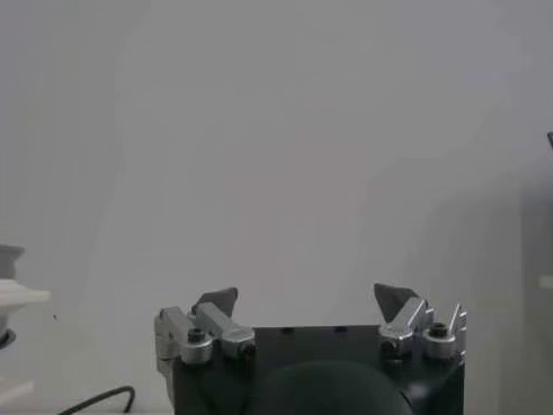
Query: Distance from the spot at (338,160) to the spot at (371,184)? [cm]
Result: 7.2 centimetres
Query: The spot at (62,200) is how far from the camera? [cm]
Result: 58.3 centimetres
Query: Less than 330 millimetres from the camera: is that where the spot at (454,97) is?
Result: no
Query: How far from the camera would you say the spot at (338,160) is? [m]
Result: 0.650 metres
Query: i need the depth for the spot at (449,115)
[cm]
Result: 69.6 centimetres
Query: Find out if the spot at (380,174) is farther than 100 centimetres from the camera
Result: no
